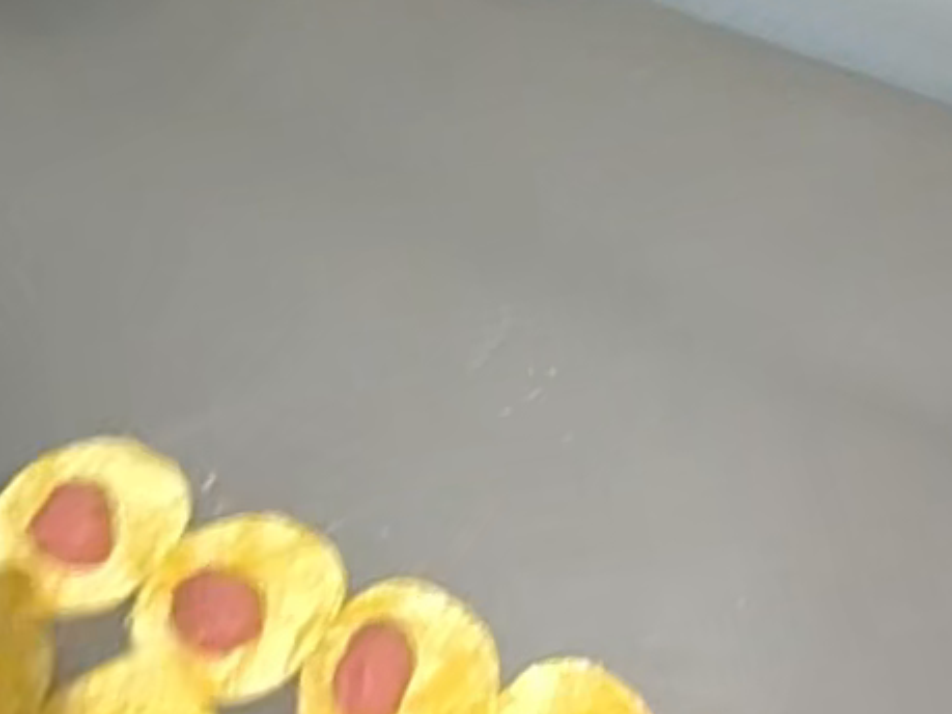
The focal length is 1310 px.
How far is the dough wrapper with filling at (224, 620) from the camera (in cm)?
56.9
